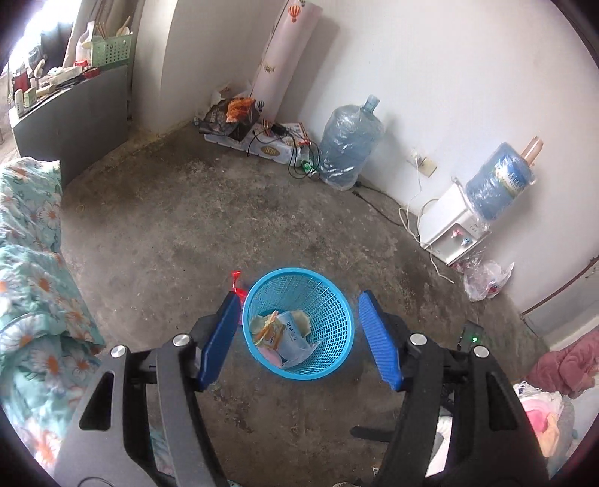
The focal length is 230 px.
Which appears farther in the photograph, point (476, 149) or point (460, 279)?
point (460, 279)

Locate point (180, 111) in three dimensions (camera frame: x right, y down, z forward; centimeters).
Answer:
(-62.4, -65.2, 94.0)

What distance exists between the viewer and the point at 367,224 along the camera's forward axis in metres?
1.083

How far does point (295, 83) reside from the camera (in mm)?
1070

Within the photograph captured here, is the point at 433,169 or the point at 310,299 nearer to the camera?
the point at 310,299

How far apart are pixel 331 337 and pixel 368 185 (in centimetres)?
98.7

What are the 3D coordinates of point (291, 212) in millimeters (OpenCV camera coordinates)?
(-39, -102, 937)

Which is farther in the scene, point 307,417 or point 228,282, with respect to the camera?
point 228,282

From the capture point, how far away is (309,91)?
108.4cm

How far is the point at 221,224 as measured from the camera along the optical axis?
0.778 metres

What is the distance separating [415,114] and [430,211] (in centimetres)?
56.1

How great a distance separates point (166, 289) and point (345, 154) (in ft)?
3.068

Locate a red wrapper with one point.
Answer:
[234,289]

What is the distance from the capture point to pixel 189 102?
0.945 metres

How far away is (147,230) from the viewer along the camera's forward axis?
64.8cm

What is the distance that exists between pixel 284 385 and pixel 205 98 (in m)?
1.372

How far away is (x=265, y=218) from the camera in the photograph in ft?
2.847

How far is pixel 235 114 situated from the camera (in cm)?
87.5
